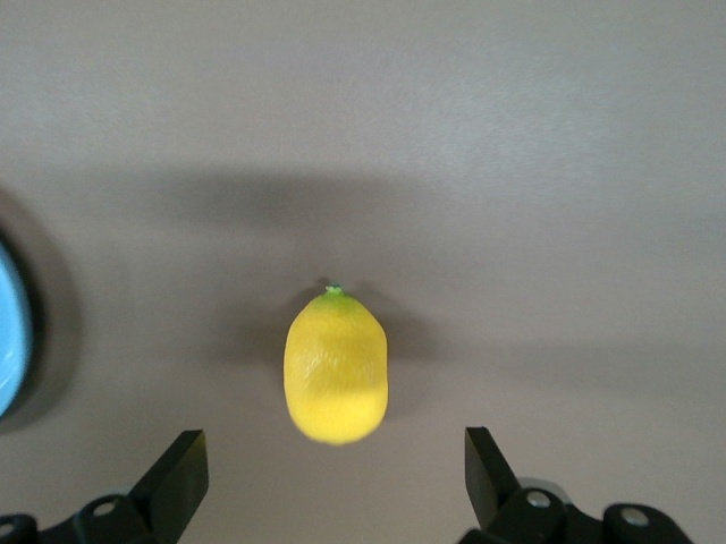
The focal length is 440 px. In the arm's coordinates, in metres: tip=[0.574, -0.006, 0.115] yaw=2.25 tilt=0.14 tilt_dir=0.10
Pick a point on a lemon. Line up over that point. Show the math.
Lemon: at (336, 348)
Spot straight below the gripper: (352, 360)
Gap right in the image: about -0.009 m
Gap up in the image: about 0.007 m
Image right, in the arm's axes = (cos(yaw), sin(yaw)) = (cos(2.25), sin(2.25)) = (-0.628, 0.778)
Image up, in the arm's axes = (-sin(yaw), cos(yaw)) = (-0.778, -0.628)
Move = gap right * image right + gap up * image up = -0.009 * (-0.628, 0.778) + 0.007 * (-0.778, -0.628) = (0.000, -0.011) m
Goal = tip + move = (0.574, -0.006) + (0.000, -0.011) = (0.574, -0.017) m
Length of the move = sqrt(0.000^2 + (-0.011)^2) = 0.011 m
Lined up already (within 0.02 m)? 0.011 < 0.02, so yes
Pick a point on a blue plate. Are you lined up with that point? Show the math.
Blue plate: at (16, 320)
Spot straight below the gripper: (352, 360)
Gap right in the image: about -0.223 m
Gap up in the image: about 0.005 m
Image right, in the arm's axes = (cos(yaw), sin(yaw)) = (cos(2.25), sin(2.25)) = (-0.628, 0.778)
Image up, in the arm's axes = (-sin(yaw), cos(yaw)) = (-0.778, -0.628)
Move = gap right * image right + gap up * image up = -0.223 * (-0.628, 0.778) + 0.005 * (-0.778, -0.628) = (0.136, -0.177) m
Goal = tip + move = (0.574, -0.006) + (0.136, -0.177) = (0.710, -0.183) m
Length of the move = sqrt(0.136^2 + (-0.177)^2) = 0.223 m
Lined up (within 0.02 m)? 0.223 >= 0.02, so no
